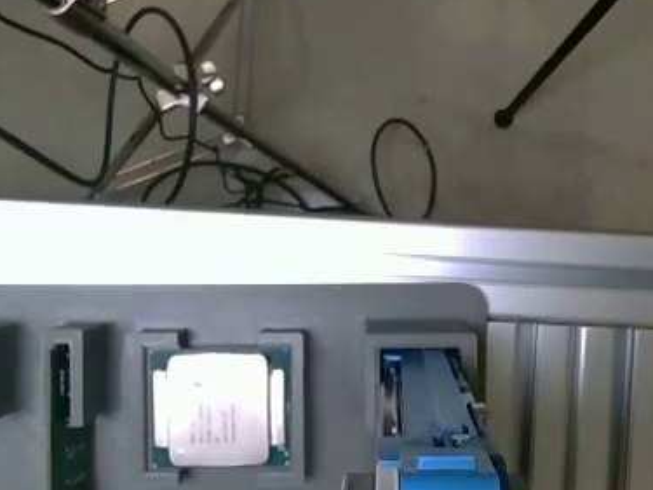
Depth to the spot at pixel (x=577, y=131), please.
1083 millimeters
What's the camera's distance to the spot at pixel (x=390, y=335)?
233 millimeters
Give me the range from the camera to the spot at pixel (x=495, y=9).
1095 millimeters
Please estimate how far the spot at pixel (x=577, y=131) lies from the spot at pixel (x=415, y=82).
275 millimeters
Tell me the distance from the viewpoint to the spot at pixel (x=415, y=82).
1101 millimeters
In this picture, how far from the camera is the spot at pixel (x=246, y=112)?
1116 millimeters
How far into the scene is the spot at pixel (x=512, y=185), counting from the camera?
1090 millimeters
